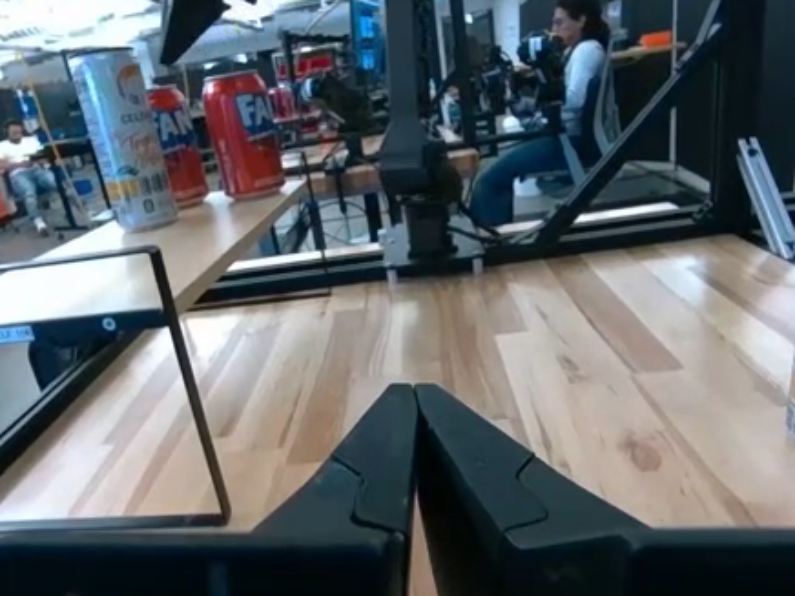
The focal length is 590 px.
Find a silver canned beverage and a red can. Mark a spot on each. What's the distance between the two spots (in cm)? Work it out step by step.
Silver canned beverage: pixel (106, 70), depth ≈ 49.6 cm
Red can: pixel (239, 113), depth ≈ 57.9 cm
Difference across the image ≈ 9.6 cm
Depth difference = 57.9 − 49.6 = 8.3 cm
Straight-line distance = √(difference across the image² + depth difference²) = √(9.6² + 8.3²) = 12.7 cm
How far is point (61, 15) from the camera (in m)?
3.89
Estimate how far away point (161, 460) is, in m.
0.45
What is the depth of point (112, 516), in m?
0.40
